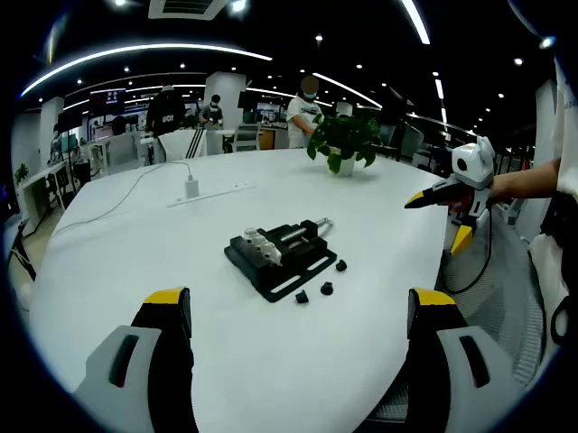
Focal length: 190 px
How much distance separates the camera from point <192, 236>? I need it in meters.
Around 0.34 m.
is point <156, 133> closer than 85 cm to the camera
No
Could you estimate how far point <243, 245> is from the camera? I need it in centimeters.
Roughly 27 cm.
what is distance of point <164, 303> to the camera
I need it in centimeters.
Maybe 7 cm.
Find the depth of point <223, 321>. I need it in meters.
0.19 m from the camera.
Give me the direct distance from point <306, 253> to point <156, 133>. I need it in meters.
I'd say 2.65 m.
